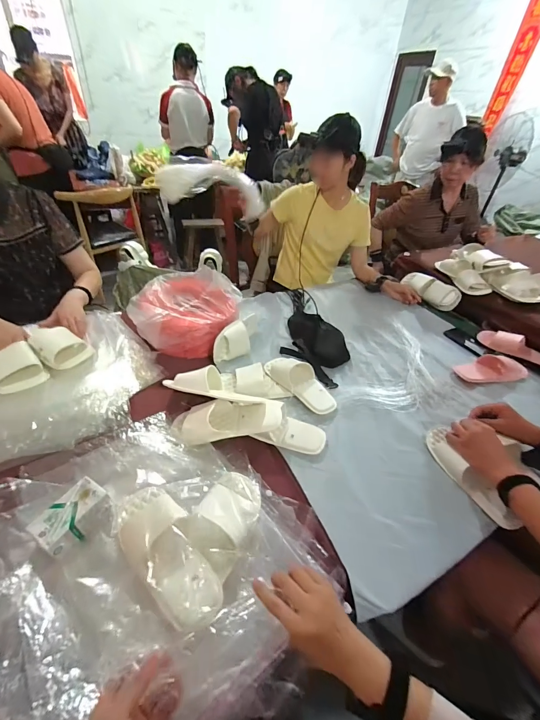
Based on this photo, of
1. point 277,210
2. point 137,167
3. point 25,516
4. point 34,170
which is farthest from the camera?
point 137,167

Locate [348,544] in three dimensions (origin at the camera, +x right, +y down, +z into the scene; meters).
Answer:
(0.147, 0.346, 0.579)

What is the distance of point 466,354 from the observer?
0.964 metres

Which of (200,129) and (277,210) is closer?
(277,210)

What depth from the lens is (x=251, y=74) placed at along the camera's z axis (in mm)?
1922

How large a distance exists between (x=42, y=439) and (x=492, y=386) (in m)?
1.146

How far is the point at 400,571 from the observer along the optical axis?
540mm

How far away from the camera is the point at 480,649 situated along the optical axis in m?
0.662

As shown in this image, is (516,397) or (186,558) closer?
(186,558)

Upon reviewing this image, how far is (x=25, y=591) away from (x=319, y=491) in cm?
49.5

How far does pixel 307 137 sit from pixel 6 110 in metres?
1.515

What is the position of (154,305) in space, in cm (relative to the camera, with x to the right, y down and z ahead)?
(-32.0, -15.1, 85.5)

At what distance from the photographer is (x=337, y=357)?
2.915ft

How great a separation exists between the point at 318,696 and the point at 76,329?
38.27 inches

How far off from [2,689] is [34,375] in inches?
22.46

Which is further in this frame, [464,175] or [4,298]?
[464,175]

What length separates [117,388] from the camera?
2.444 ft

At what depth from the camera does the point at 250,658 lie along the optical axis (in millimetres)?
406

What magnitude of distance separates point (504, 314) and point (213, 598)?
113.4 cm

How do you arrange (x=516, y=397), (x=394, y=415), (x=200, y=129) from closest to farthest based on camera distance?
(x=394, y=415), (x=516, y=397), (x=200, y=129)

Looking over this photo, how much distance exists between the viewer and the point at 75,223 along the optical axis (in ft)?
5.769

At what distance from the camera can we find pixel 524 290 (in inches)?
40.12

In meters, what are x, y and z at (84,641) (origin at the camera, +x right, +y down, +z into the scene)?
(-0.244, 0.370, 0.404)
